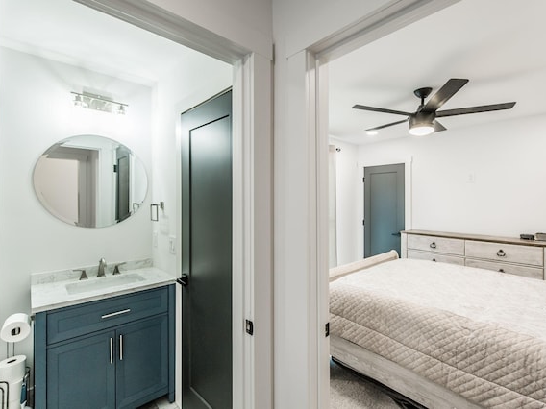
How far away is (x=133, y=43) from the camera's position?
1.93 meters

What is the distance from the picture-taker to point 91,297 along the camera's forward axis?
5.73 ft

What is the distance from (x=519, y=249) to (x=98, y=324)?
416 cm

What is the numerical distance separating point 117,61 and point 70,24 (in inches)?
17.8

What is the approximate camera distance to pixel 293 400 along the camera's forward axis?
117 cm

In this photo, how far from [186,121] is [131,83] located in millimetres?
933

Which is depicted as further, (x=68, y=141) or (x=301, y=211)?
(x=68, y=141)

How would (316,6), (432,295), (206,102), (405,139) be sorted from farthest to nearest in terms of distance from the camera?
(405,139), (432,295), (206,102), (316,6)

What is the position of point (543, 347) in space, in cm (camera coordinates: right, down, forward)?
(135, 71, 136)

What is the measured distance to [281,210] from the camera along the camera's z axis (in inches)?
48.8

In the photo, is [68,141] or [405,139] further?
[405,139]

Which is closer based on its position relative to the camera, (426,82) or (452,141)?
(426,82)

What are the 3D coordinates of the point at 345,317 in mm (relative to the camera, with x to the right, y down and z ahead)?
(574, 890, 2195)

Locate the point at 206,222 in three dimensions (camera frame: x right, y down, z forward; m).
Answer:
(-0.40, 0.11, 1.72)

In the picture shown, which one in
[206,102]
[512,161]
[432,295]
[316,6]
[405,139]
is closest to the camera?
[316,6]

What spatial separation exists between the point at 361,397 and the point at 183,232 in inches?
71.7

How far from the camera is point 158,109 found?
8.13 feet

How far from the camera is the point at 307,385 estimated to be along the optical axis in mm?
1114

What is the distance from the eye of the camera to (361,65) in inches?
84.8

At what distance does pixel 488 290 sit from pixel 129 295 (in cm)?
267

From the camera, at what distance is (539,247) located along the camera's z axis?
119 inches

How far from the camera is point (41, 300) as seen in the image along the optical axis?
1.67 meters

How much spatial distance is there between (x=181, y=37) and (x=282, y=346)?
1315mm
